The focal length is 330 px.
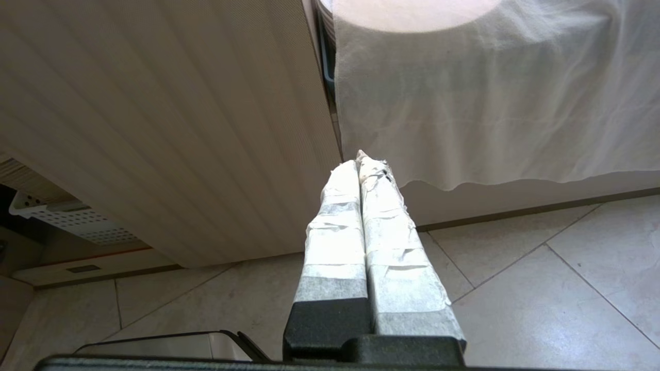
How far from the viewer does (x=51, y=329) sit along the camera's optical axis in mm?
773

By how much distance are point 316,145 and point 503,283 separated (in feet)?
1.564

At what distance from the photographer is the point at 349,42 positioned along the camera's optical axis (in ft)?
1.225

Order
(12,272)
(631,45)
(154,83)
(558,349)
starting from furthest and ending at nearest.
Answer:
1. (12,272)
2. (558,349)
3. (631,45)
4. (154,83)

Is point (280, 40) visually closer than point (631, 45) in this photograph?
Yes

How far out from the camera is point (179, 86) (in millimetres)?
341

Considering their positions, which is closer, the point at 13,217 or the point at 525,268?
the point at 525,268

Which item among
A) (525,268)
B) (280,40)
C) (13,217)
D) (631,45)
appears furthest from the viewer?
(13,217)

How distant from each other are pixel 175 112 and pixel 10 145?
0.212 metres

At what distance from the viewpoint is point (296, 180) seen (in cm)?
49.6

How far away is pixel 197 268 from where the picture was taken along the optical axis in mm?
793

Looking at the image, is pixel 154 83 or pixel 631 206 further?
pixel 631 206

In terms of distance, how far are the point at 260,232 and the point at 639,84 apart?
61.0 centimetres

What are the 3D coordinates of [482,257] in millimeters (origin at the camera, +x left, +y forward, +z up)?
(-311, 673, -145)

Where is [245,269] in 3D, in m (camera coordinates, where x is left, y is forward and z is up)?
(0.200, 0.768, -0.191)

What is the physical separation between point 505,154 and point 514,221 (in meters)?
0.280

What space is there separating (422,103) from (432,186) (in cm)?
19.6

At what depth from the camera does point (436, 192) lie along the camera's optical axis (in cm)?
58.2

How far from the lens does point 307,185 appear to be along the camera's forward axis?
511mm

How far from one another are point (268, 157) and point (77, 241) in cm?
66.8

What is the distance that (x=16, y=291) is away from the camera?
29.27 inches

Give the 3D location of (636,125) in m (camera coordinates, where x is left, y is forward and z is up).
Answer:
(-0.447, 0.472, 0.091)

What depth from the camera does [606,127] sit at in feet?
1.505
